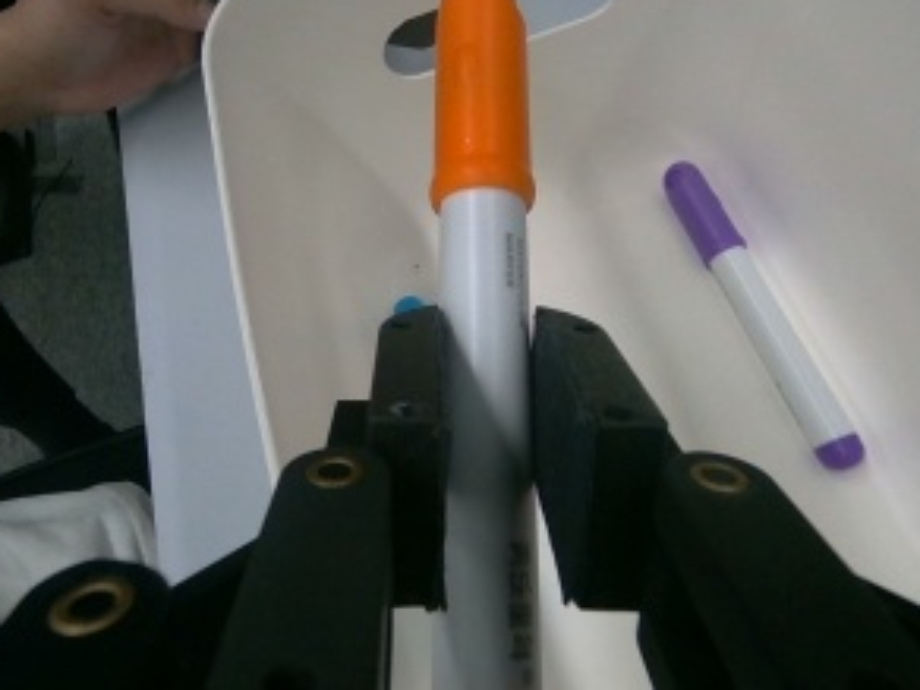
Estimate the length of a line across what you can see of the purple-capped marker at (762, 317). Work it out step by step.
True size ≈ 13.3 cm
Endpoints: (673, 164), (850, 466)
Size in pixels = √((850 - 673)² + (466 - 164)²) = 350 px
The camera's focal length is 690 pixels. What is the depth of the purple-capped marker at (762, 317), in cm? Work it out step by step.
Depth = focal length × true size / size in pixels = 690 × 13.3 / 350 = 26.2 cm
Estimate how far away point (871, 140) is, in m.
0.210
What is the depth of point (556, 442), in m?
0.084
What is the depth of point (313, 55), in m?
0.218
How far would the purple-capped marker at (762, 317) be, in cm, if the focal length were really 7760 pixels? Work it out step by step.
Depth = focal length × true size / size in pixels = 7760 × 13.3 / 350 = 294.9 cm
